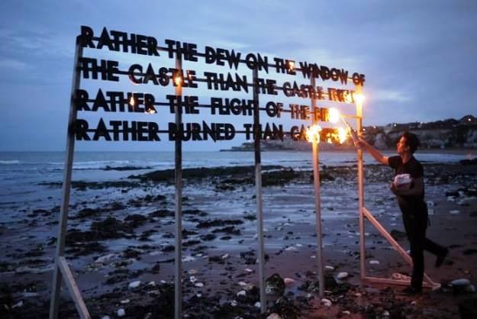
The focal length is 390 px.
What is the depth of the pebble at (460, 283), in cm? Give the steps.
Endpoints: (450, 283), (470, 281)
True size ≈ 30.8 cm
Size in the image = √((470 - 450)² + (283 - 281)²) = 20 px
Distance from the camera = focal length × true size / size in the image = 390 × 30.8 / 20 = 600.6 cm
